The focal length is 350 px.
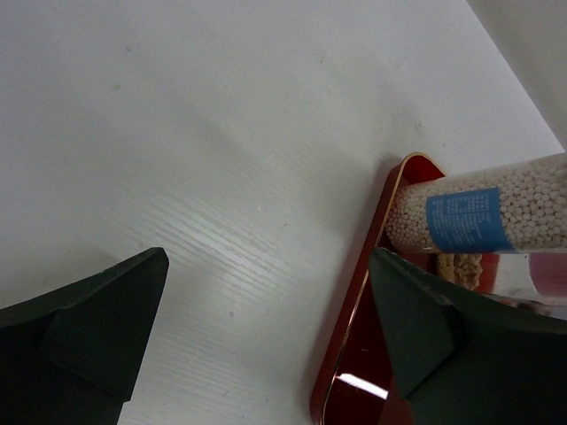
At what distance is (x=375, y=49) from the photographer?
0.309m

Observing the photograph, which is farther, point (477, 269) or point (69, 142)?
point (477, 269)

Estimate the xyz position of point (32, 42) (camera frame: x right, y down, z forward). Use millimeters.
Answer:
(-121, -87, 170)

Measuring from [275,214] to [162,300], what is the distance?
3.57 inches

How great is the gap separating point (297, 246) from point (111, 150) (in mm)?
131

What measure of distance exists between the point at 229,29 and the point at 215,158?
0.091 metres

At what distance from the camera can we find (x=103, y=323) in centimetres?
10.1

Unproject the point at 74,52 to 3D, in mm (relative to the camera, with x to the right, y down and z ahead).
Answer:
(-106, -86, 179)

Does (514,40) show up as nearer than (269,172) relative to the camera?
No

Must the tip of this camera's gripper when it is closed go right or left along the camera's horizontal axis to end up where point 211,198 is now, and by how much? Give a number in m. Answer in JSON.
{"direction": "left", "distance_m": 0.035}

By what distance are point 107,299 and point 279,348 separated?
147 millimetres

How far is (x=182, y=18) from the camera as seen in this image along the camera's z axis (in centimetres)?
21.4

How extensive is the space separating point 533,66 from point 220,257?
53.2 centimetres

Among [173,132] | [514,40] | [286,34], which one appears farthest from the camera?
[514,40]

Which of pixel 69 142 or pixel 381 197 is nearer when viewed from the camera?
pixel 69 142

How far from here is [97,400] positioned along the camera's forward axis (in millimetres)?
98

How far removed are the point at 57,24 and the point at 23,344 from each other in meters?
0.175

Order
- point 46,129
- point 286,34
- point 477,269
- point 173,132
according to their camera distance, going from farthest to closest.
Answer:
point 477,269 → point 286,34 → point 173,132 → point 46,129

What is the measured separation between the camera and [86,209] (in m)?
0.175

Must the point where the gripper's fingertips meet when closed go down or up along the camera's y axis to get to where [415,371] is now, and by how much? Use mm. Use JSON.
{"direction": "down", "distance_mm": 27}

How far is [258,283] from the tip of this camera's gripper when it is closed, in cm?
7.8

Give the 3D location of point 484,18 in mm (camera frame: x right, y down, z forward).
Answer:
(260, -250, 429)

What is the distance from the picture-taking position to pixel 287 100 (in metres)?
0.251

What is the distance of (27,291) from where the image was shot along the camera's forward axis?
159 mm

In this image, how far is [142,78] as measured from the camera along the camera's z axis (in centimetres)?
19.7

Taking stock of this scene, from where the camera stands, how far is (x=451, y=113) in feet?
1.200

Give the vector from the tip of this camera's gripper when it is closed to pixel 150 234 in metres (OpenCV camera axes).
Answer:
(-0.065, -0.007, 0.041)
